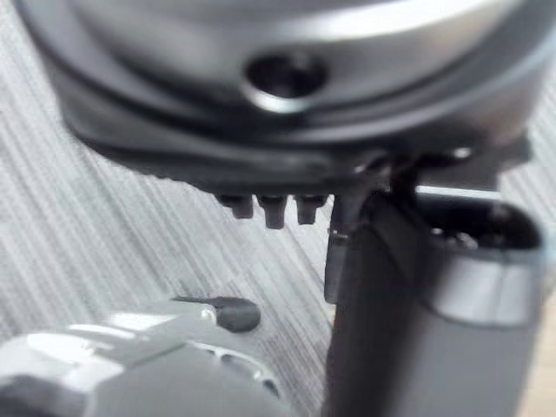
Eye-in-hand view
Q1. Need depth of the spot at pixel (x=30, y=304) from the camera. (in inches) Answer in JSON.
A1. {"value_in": 19.4}

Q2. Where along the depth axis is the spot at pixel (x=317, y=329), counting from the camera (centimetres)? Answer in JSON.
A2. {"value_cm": 62.2}

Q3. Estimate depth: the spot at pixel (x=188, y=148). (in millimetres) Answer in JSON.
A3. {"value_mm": 48}

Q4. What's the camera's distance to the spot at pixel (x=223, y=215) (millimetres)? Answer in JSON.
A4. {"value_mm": 595}

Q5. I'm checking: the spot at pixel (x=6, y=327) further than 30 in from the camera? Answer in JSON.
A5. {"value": false}

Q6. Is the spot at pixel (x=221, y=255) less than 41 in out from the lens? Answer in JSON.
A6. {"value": true}

